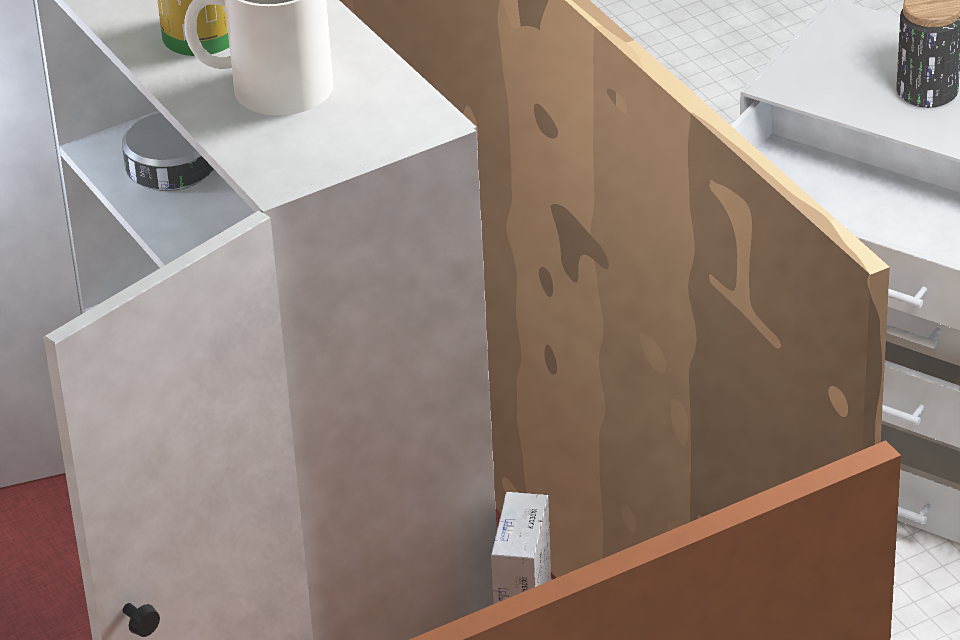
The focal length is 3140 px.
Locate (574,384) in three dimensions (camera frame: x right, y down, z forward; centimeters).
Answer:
(10.1, 6.9, 335.7)

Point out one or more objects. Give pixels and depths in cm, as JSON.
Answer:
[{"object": "can", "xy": [161, 156], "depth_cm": 286.0}]

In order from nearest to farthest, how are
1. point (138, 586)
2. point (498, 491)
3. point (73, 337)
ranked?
point (73, 337) → point (138, 586) → point (498, 491)

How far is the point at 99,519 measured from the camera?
2521 mm

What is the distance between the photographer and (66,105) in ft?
9.581

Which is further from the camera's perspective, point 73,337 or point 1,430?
point 1,430

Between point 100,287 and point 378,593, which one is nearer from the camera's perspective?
point 378,593

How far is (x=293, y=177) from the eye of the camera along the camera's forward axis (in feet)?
8.372

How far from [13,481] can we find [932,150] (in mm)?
1554

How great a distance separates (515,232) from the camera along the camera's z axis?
132.29 inches

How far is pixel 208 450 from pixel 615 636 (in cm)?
44.8

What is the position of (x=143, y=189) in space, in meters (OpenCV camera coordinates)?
(-0.308, -0.120, 2.881)

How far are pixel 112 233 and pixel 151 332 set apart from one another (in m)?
0.577

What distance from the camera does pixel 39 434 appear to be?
3144 millimetres

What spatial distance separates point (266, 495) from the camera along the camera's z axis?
8.740 feet

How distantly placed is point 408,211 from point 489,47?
0.686 meters

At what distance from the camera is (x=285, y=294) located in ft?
8.452

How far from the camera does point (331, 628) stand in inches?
111.05
